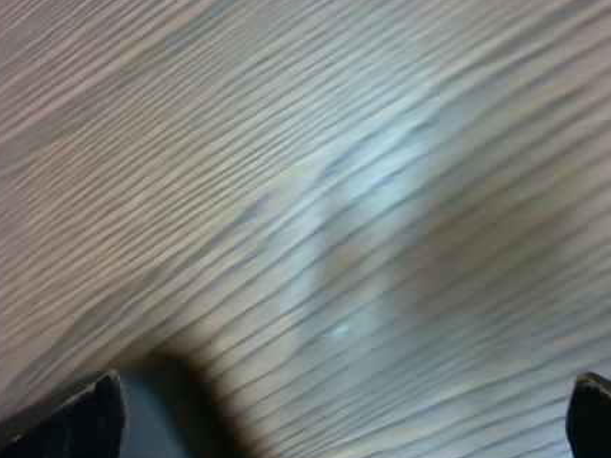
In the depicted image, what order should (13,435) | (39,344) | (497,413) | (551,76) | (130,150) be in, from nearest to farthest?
1. (13,435)
2. (551,76)
3. (497,413)
4. (130,150)
5. (39,344)

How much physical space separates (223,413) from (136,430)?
0.051 meters

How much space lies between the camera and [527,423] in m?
0.199

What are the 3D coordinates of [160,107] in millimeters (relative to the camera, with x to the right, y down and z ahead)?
(-68, -58, 227)

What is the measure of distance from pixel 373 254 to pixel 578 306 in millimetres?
91

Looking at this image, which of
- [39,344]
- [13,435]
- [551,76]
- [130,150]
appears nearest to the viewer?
[13,435]

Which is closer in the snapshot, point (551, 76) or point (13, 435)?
point (13, 435)

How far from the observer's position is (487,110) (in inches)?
7.43

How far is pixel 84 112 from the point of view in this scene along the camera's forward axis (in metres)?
0.237

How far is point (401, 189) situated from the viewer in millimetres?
201

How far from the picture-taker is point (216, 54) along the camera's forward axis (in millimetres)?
216

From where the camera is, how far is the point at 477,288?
198 millimetres

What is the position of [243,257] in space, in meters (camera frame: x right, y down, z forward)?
(-0.029, 0.014, 0.224)

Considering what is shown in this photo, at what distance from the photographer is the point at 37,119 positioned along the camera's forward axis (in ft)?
0.803

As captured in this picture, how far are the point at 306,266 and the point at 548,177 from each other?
4.44 inches

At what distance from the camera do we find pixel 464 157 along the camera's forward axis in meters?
0.193

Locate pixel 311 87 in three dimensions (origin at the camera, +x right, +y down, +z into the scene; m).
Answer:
(0.003, -0.063, 0.207)

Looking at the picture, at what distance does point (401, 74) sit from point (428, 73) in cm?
1.2

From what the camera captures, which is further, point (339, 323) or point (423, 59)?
point (339, 323)

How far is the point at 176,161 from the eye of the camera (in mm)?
228

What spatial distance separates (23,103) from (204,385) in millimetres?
170

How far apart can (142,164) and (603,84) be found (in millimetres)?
209

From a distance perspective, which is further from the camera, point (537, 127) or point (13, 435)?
point (537, 127)
